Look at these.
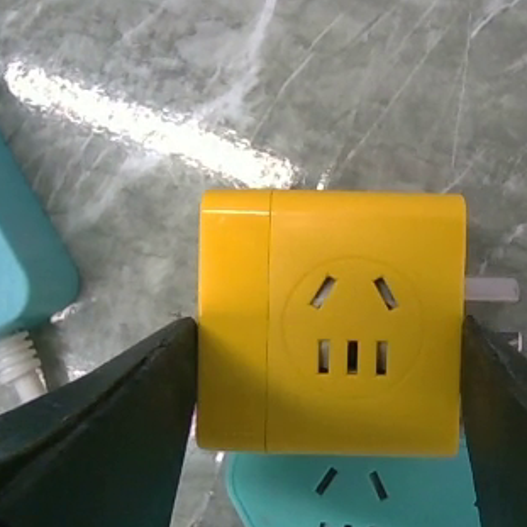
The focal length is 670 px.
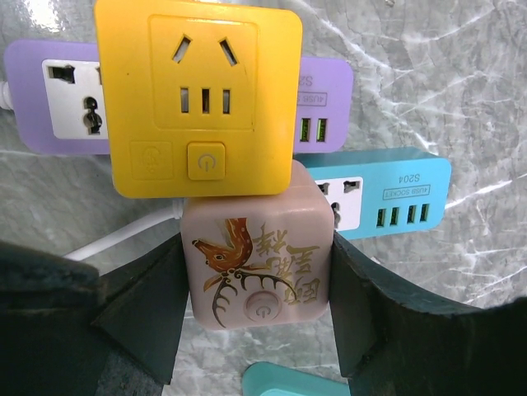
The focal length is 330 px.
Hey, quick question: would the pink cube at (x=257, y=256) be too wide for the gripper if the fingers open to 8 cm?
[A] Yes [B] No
B

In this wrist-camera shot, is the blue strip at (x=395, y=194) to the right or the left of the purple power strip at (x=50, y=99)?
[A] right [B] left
A

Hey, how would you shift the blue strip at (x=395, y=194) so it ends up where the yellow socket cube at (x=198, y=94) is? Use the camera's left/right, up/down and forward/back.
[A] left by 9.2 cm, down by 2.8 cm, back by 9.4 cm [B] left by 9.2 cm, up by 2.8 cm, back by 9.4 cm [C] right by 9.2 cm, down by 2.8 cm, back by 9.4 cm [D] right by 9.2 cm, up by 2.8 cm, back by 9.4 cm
B

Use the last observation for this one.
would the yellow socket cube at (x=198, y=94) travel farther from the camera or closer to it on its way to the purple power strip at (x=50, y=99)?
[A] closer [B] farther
B

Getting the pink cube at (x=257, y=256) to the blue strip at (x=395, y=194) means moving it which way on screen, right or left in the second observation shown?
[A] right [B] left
A

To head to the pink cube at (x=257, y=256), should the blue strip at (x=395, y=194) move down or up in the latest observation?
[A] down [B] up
A

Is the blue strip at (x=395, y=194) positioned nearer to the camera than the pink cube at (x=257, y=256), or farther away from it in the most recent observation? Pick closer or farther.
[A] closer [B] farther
B

